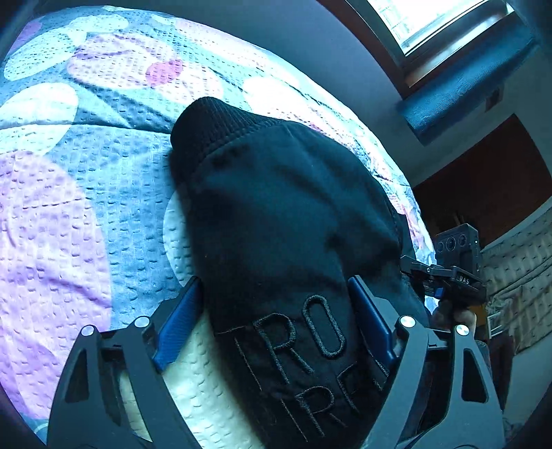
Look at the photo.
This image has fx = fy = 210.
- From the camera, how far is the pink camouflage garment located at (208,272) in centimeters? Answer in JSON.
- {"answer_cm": null}
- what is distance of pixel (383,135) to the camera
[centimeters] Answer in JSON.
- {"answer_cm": 94.3}
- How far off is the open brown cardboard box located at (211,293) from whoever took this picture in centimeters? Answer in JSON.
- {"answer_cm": null}
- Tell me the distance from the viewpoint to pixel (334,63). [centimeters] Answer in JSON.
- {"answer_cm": 51.5}
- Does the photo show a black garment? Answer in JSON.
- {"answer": true}
